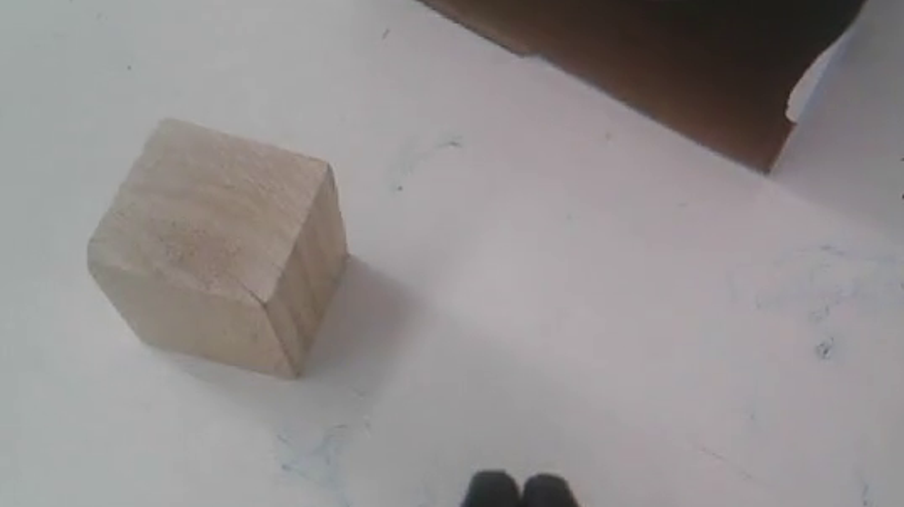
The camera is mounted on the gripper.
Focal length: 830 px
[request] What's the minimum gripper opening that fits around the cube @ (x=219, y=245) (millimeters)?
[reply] 85 mm
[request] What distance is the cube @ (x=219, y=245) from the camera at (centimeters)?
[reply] Around 27.4 cm.
